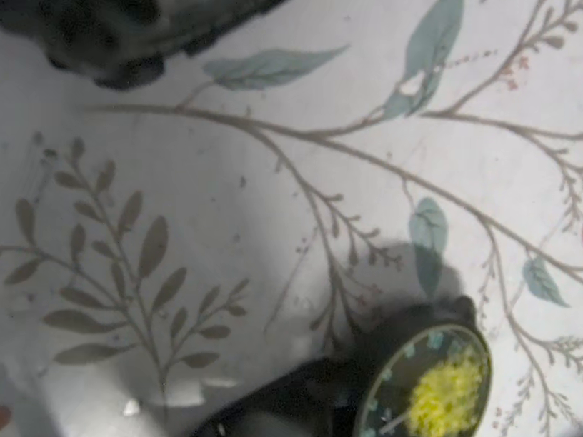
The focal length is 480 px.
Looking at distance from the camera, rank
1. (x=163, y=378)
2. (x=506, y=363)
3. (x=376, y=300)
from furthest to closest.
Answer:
1. (x=506, y=363)
2. (x=376, y=300)
3. (x=163, y=378)

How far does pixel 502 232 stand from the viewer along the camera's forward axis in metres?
0.130

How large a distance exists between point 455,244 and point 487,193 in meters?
0.013

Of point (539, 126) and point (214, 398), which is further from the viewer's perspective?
point (539, 126)

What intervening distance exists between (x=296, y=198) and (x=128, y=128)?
0.120 feet

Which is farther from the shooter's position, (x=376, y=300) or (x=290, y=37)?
(x=376, y=300)

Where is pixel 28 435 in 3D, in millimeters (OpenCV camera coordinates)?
(-51, 40, 86)

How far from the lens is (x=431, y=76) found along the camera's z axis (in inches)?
4.24

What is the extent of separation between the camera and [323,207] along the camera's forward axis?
104 mm

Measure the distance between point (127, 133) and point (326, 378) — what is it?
0.066 m

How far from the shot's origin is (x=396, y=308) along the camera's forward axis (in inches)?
4.76

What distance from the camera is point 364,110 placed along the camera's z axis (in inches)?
4.03

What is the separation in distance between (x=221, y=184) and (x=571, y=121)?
0.089 m

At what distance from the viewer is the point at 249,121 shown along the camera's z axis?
0.091 meters

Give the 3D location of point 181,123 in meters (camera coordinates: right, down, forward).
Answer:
(-0.020, -0.016, 0.085)

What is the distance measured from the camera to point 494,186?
0.125 metres

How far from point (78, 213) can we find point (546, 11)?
10.8 centimetres

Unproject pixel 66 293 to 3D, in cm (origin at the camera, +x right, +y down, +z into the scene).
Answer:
(-4.2, 1.3, 8.3)

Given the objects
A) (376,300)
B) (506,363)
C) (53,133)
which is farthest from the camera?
(506,363)

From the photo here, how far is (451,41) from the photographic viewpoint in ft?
0.354

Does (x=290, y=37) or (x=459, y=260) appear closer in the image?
(x=290, y=37)

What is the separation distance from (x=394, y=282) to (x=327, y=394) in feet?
0.094

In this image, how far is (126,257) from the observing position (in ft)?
0.283
